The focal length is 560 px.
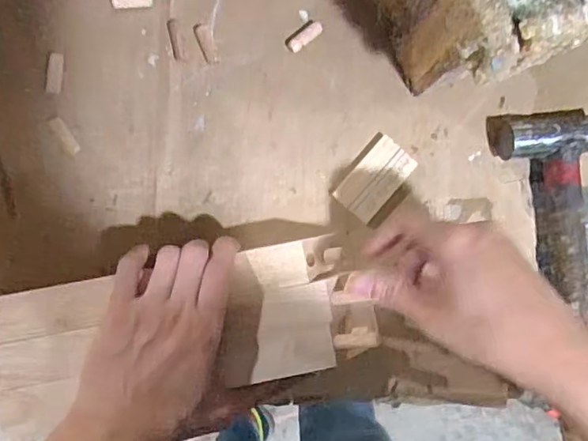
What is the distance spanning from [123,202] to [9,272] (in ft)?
0.318

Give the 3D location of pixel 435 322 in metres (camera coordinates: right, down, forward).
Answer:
(0.083, 0.060, 0.328)

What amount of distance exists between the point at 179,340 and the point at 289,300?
0.268ft

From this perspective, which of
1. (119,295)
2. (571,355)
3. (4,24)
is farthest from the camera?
(4,24)

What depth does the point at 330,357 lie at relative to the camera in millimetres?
390

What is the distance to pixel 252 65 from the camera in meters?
0.435

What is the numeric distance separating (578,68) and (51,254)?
0.450 m

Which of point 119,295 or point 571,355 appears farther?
point 119,295

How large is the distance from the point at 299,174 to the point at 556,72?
0.757 ft

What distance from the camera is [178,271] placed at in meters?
0.368

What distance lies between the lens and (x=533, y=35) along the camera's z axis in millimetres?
298

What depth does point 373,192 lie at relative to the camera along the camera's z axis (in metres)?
0.436

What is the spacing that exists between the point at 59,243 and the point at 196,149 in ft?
0.409

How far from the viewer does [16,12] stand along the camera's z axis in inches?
16.43

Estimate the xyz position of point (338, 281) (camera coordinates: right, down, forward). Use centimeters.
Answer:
(3.4, 4.6, 42.0)

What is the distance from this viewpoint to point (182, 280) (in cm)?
36.6

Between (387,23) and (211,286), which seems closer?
(211,286)

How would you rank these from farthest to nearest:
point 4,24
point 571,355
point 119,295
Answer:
point 4,24
point 119,295
point 571,355

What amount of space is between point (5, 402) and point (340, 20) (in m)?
0.371

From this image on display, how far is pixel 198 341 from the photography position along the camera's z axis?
359 millimetres

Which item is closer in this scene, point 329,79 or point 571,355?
point 571,355

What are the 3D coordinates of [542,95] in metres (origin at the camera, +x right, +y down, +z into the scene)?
(0.206, -0.104, 0.461)

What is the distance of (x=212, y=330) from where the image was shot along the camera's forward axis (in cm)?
36.3
